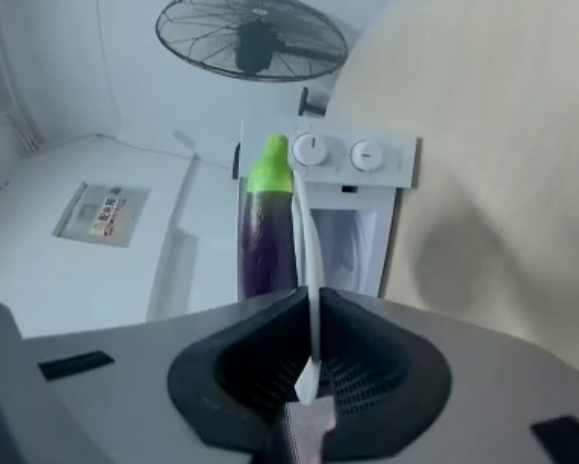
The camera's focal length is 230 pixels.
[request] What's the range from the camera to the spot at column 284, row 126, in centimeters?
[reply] roughly 24.4 centimeters
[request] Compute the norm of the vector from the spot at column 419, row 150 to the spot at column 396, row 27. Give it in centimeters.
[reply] roughly 27.6 centimeters
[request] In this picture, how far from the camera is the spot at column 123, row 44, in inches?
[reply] roughly 38.8 inches
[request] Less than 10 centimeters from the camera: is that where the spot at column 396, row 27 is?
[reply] no
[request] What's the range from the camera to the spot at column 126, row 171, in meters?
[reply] roughly 1.445 meters
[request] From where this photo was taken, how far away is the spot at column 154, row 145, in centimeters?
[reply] roughly 157.0 centimeters
